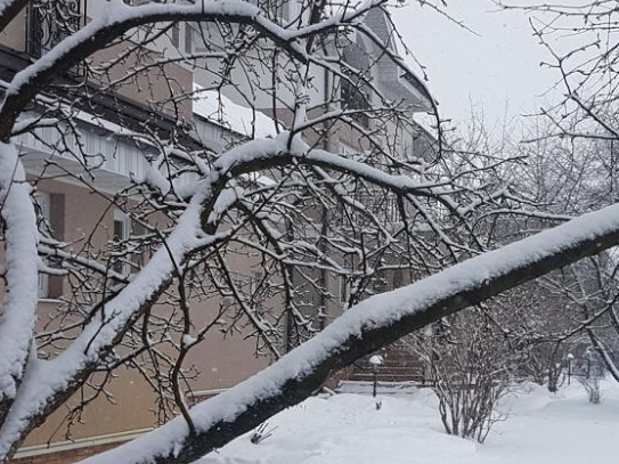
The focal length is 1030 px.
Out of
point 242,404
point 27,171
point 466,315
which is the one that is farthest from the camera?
point 466,315

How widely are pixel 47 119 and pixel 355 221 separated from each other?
247 cm

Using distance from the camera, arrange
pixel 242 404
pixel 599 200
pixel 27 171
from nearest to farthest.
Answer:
pixel 242 404 < pixel 599 200 < pixel 27 171

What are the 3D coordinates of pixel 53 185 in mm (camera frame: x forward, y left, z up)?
(12075, 2838, 539)

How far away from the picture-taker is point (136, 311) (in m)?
5.13

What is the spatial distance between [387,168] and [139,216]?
211 cm

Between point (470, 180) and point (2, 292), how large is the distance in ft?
19.0

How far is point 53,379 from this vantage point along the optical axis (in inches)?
196

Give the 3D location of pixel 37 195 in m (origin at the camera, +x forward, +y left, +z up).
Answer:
(11.57, 2.88, 0.41)

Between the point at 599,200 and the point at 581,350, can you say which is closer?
the point at 599,200

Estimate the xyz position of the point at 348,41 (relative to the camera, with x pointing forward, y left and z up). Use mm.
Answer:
(6774, -255, 1257)

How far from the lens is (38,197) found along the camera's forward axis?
11722mm

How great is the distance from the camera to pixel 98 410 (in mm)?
12541

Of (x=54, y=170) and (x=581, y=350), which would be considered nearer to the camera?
(x=54, y=170)

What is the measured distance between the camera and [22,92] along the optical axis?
531cm

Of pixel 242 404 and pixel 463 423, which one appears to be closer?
pixel 242 404

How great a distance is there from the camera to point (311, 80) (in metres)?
6.68

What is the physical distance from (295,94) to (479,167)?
6.05ft

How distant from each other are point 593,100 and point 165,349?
8.42 meters

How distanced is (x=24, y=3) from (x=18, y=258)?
1.51 metres

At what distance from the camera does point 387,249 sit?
689 cm

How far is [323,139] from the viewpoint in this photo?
19.7 ft

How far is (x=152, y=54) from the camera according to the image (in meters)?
6.83
